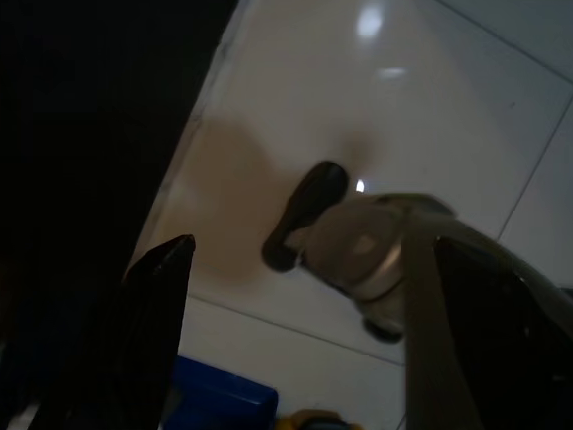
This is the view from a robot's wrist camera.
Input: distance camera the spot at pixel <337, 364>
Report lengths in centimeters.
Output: It's 73.8 cm away.
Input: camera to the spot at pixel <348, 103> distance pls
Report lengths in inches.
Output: 24.3 in.
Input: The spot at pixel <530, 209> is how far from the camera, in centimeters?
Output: The spot at pixel <530, 209> sits about 70.5 cm away.
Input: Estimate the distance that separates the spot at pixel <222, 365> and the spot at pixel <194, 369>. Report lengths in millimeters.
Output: roughly 48 mm
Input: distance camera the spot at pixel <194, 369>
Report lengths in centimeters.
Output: About 70.6 cm.
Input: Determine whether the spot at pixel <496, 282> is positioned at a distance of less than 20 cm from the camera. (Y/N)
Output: Y
